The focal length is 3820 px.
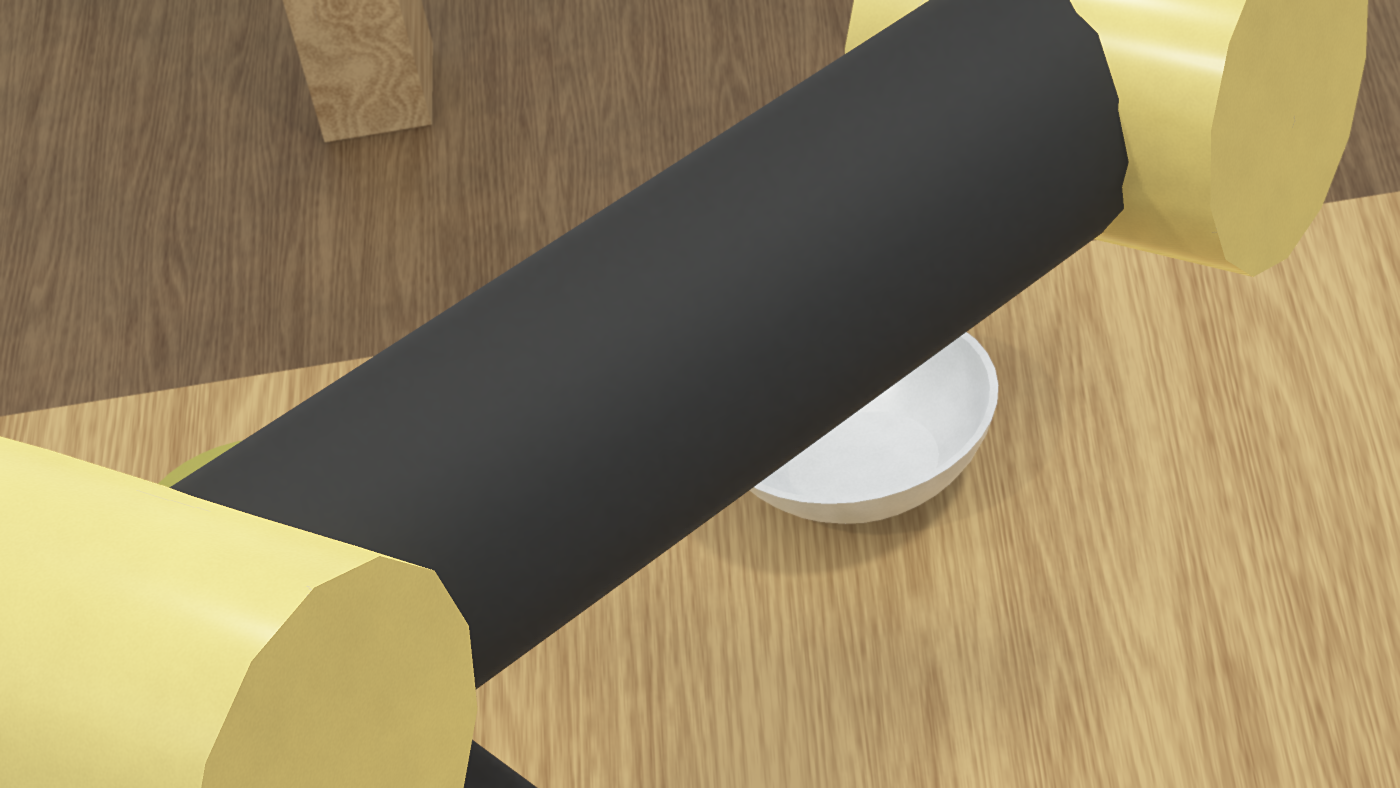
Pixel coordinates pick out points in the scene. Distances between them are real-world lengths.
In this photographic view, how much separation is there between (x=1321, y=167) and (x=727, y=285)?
0.214 m

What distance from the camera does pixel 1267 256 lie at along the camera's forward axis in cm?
100.0

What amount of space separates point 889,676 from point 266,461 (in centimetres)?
55.0

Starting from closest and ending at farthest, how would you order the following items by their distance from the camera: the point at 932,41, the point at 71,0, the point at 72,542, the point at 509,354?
1. the point at 72,542
2. the point at 509,354
3. the point at 932,41
4. the point at 71,0

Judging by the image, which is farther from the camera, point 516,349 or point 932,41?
point 932,41

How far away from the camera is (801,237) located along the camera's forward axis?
89.5cm

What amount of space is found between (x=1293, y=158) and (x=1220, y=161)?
0.159ft

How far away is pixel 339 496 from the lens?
0.815 meters

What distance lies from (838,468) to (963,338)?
6.7 cm

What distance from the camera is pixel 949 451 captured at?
4.638ft

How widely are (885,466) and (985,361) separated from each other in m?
0.054

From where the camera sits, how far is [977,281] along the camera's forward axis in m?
0.934

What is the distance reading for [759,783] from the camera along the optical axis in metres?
1.315

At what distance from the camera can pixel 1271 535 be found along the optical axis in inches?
53.64

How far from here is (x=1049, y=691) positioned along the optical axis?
1324 millimetres

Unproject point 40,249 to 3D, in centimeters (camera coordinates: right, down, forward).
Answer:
(-45.9, -10.1, 265.9)

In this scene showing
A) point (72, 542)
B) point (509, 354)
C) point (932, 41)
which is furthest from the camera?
point (932, 41)

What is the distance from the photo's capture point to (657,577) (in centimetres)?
140.0

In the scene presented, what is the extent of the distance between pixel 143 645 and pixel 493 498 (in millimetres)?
100

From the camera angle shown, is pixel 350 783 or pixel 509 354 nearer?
pixel 350 783

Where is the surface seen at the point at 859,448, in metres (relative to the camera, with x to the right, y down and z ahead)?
(0.060, 0.020, 1.428)

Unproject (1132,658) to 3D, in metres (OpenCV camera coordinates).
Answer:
(0.150, 0.092, 1.329)

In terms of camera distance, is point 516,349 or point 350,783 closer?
point 350,783
